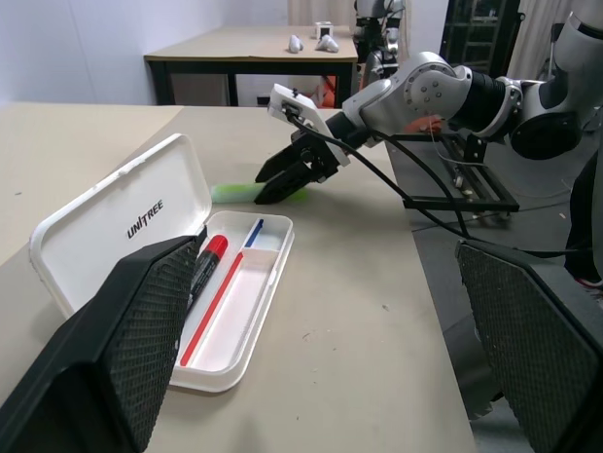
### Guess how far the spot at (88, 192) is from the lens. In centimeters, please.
~22.5cm

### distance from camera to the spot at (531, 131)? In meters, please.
~0.374m

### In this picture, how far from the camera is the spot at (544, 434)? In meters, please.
~0.067m

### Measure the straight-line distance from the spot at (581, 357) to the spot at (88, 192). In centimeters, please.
~24.0cm

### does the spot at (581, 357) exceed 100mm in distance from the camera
Nope

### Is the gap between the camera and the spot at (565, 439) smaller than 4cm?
Nope

